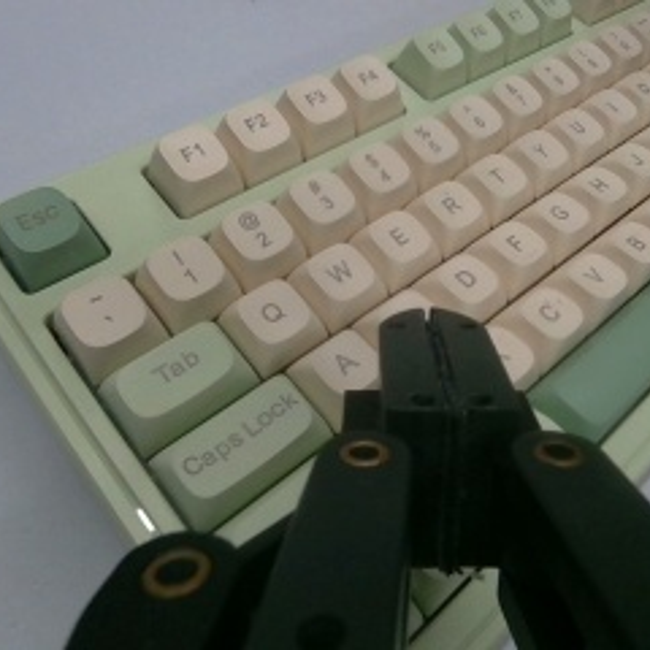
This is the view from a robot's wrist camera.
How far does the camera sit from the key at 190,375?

0.117 m

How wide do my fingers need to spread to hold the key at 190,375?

0.017 m

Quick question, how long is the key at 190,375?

0.027 m

